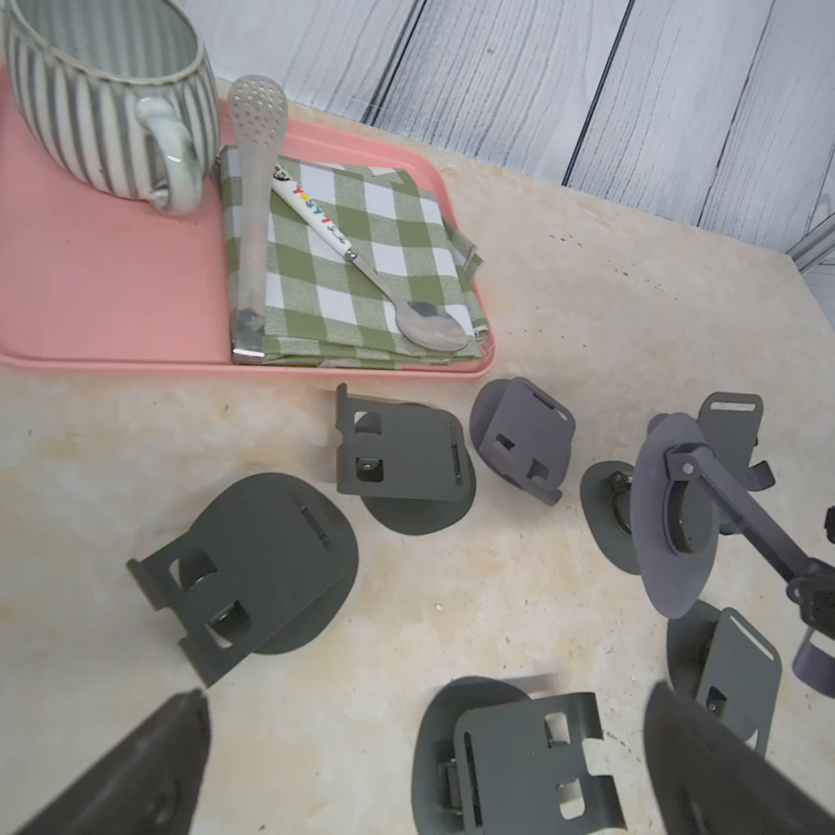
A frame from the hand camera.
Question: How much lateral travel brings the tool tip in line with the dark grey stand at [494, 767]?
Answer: Estimate: 3.7 cm right.

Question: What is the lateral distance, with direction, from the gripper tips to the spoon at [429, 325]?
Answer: My estimate is 1.0 cm right.

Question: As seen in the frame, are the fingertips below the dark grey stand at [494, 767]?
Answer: No.

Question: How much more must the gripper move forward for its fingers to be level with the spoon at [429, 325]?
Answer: The spoon at [429, 325]: 25.4 cm.

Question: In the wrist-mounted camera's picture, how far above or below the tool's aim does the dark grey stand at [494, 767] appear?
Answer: Move 13.7 cm down.

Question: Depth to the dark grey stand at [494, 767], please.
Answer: Close to 21.8 cm.

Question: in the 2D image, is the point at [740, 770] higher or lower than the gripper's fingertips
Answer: The point at [740, 770] is lower in the 2D image.

